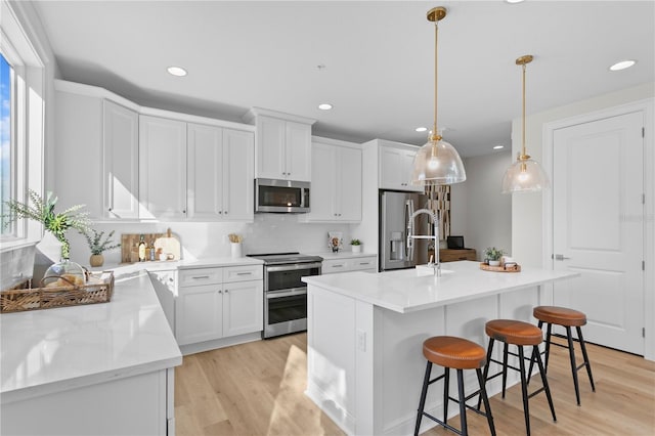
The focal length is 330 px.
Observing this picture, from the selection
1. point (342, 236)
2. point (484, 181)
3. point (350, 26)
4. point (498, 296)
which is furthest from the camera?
point (484, 181)

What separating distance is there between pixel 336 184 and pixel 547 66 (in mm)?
2637

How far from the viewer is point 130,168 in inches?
124

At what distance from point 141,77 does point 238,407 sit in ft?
9.44

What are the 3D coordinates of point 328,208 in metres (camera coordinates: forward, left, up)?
(4.51, -0.01, 0.13)

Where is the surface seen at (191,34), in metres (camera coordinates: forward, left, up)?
(2.28, 0.94, 1.27)

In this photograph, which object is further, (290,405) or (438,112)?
(438,112)

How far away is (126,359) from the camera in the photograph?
1002 millimetres

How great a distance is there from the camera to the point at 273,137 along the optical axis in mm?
3939

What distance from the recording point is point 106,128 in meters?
2.95

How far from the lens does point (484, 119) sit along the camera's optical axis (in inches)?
164

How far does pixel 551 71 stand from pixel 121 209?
405cm

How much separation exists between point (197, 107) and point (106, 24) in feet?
5.25

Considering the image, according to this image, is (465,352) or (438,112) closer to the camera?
(465,352)

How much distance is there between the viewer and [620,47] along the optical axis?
247 cm

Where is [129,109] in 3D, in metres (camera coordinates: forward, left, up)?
(3.16, 1.91, 1.05)

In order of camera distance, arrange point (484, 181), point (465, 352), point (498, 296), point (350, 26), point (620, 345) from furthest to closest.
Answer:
point (484, 181) → point (620, 345) → point (498, 296) → point (350, 26) → point (465, 352)

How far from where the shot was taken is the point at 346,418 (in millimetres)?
2057

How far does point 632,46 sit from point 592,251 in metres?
2.04

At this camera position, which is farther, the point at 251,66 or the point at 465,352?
the point at 251,66

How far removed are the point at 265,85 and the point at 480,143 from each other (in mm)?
3903

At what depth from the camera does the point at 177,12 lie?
2.05 meters

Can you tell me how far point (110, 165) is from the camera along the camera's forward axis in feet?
9.81
